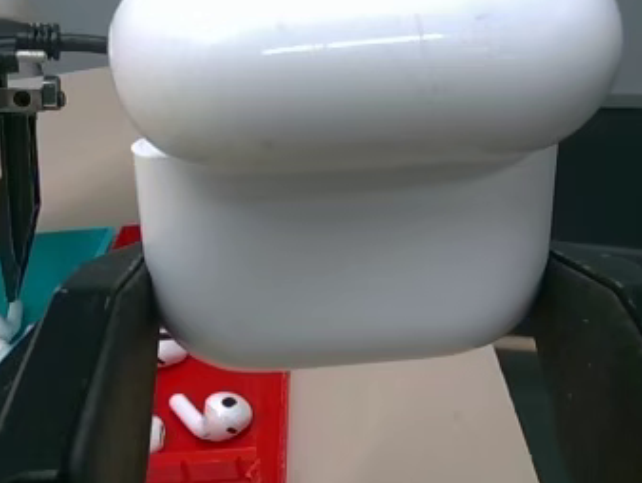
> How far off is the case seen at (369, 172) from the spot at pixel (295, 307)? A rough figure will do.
Roughly 2 centimeters.
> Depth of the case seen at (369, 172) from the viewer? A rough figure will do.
Roughly 8 centimeters.
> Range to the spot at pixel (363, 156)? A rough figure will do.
Roughly 8 centimeters.
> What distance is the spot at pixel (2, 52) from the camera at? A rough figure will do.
Roughly 23 centimeters.
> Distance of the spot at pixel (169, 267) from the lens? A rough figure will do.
Roughly 9 centimeters.
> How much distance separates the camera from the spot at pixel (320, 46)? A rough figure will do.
Roughly 7 centimeters.
